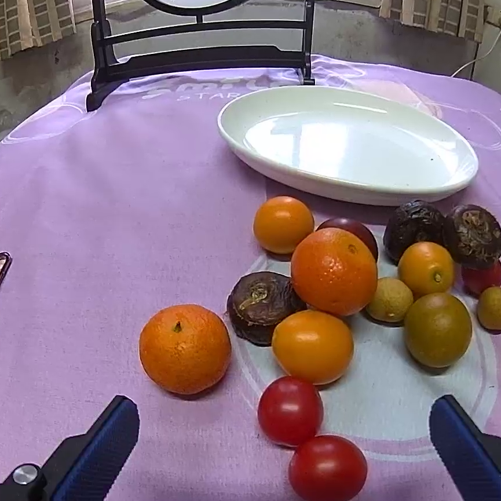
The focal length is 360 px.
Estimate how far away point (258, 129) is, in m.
0.35
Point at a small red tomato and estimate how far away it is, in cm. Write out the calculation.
Pixel: (289, 412)
Endpoints: (259, 403), (321, 420)
Span in the image = sqrt((321 - 259)^2 + (420 - 403)^2) = 64 px
True span ≈ 2.7 cm
Distance from the camera = focal length * true span / span in the image = 360 * 2.7 / 64 = 15.2 cm
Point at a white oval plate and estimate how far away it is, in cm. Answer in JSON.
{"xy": [335, 142], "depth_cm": 33.9}
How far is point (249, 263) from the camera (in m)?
0.23
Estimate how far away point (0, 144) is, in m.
0.35
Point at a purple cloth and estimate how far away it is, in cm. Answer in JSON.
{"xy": [122, 211], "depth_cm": 26.0}
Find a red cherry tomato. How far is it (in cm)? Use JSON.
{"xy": [328, 470], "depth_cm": 12.3}
